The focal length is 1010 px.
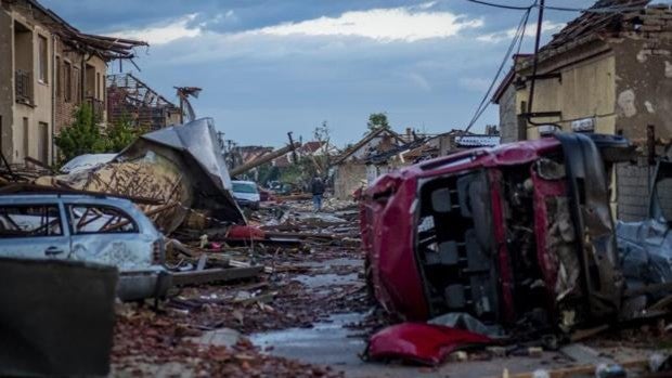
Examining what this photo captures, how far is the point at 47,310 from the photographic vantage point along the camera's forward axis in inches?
282

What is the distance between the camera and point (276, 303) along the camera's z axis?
14750 millimetres

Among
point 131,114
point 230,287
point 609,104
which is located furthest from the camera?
point 131,114

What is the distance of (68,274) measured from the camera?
23.7 feet

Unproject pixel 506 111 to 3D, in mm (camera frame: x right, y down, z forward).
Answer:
(5523, -2525, 32688)

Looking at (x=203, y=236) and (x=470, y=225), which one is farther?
(x=203, y=236)

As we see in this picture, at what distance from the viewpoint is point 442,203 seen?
1103cm

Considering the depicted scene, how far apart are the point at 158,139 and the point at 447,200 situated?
15739mm

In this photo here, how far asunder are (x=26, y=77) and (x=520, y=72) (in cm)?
1741

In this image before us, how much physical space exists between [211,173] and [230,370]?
16875mm

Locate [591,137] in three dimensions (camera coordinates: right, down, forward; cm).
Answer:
(273, -56, 1080)

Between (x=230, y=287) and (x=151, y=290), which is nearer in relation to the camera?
(x=151, y=290)

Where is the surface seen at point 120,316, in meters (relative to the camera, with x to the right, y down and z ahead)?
(-2.41, 1.43, 11.34)

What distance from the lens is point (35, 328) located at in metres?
7.16

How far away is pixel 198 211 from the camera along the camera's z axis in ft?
86.9

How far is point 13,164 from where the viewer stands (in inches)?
1122

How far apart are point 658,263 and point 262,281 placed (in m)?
8.03

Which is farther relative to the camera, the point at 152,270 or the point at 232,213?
the point at 232,213

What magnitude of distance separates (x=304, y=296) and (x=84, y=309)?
28.4 ft

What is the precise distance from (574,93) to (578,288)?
13.1 metres

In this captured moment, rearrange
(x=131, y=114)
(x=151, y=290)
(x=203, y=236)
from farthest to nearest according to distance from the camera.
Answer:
(x=131, y=114)
(x=203, y=236)
(x=151, y=290)

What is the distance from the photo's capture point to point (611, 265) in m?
10.3

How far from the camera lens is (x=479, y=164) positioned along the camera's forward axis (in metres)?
10.7
